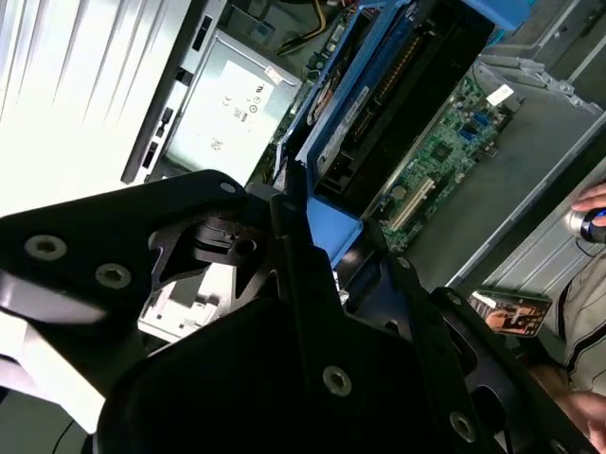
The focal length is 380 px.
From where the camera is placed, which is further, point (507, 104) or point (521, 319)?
point (521, 319)

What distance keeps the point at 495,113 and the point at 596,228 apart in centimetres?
22.3

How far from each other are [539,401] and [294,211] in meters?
0.08

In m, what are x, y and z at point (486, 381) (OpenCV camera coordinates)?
(0.050, 0.042, 0.100)

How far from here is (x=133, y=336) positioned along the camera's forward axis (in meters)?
0.07

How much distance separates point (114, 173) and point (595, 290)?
0.83 m

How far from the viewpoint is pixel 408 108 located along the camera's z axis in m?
0.13

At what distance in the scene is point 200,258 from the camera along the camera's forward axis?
0.345 feet

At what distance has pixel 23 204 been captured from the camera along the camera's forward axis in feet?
1.15

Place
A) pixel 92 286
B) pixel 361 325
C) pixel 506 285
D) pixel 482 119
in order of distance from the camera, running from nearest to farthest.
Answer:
pixel 92 286 < pixel 361 325 < pixel 482 119 < pixel 506 285

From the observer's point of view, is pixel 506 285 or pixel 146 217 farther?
pixel 506 285

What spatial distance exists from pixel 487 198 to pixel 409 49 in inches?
13.91

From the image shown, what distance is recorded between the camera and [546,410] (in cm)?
8.9

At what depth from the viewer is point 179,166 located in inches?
13.48

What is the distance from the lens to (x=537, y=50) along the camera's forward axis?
12.45 inches

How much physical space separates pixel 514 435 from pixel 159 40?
0.32m

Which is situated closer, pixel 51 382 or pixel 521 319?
pixel 51 382

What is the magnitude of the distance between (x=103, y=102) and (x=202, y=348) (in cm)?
30.1

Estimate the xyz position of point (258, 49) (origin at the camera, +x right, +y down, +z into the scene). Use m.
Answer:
(-0.037, -0.152, 0.323)

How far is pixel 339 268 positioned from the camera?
0.14m

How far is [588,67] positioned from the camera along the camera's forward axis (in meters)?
0.31

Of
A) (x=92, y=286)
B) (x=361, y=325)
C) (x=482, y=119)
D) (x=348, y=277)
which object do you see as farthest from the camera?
(x=482, y=119)

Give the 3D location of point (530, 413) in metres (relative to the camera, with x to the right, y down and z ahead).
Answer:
(0.054, 0.045, 0.088)
